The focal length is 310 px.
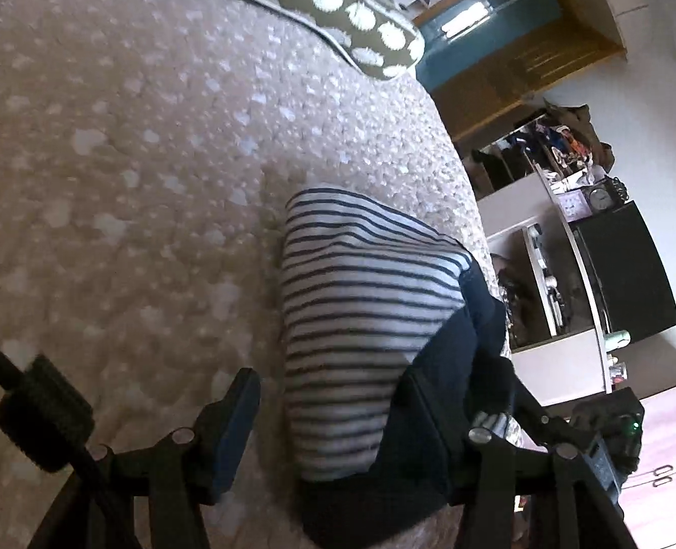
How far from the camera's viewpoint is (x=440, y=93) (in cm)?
263.7

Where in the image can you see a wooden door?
[511,50]

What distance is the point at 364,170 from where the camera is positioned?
0.26m

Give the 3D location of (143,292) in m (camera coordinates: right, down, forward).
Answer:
(-0.076, 0.006, 0.104)

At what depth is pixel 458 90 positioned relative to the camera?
2463 mm

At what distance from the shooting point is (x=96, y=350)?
0.08 meters

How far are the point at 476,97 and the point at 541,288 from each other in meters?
1.95

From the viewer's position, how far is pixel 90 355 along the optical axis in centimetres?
8.1

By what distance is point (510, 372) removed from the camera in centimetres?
15.8

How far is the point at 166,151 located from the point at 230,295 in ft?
0.27

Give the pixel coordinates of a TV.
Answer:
[627,272]

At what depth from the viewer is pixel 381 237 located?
143 mm

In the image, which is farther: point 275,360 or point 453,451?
point 275,360

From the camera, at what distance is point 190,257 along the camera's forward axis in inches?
4.85

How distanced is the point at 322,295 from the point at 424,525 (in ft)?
0.60

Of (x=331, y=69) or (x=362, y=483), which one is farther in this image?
(x=331, y=69)

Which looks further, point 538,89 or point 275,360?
point 538,89

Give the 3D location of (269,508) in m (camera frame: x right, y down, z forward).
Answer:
(-0.029, 0.100, 0.103)

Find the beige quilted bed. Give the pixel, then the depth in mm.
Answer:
[107, 166], 104 mm

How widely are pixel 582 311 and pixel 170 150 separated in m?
1.66
